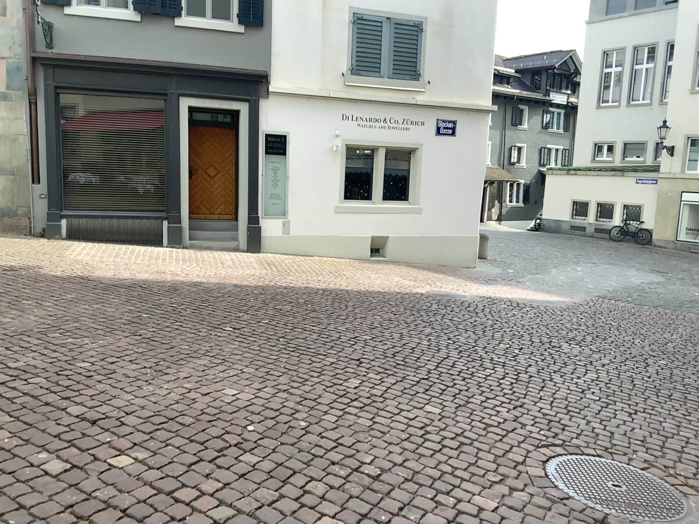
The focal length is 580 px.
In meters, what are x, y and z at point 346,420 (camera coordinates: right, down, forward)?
(0.02, 0.96, 3.55)

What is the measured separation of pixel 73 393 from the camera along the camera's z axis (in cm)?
340

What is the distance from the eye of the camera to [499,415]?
398cm

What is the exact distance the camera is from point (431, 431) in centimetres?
355

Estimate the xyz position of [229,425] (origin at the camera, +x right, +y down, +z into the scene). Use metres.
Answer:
(-0.63, 0.91, 3.23)

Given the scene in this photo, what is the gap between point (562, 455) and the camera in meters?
3.45

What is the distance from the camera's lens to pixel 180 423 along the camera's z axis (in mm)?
3180

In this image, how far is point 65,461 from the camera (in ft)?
8.62

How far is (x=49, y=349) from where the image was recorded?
13.6 feet

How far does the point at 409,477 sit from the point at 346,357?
205cm

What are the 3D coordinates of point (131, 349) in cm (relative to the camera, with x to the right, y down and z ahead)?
(-160, 66, 438)

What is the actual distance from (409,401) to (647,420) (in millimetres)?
1754

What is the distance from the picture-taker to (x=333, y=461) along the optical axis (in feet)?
9.78

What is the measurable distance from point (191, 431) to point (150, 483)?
55cm

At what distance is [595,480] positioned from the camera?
10.5 feet
